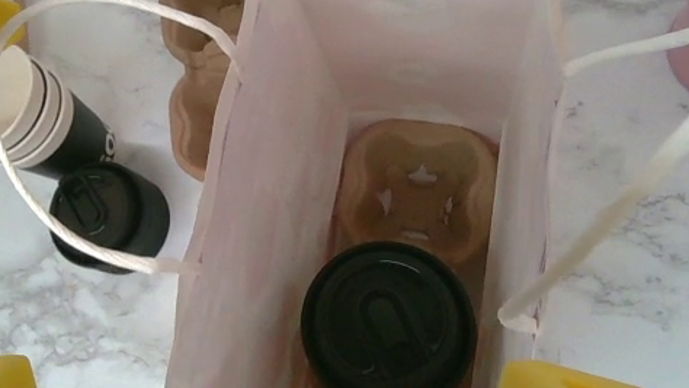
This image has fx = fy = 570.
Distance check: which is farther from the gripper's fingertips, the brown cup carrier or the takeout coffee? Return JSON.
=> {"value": "brown cup carrier"}
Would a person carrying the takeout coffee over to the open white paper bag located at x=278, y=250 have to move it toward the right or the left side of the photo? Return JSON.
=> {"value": "left"}
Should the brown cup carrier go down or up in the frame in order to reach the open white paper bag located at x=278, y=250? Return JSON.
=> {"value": "down"}
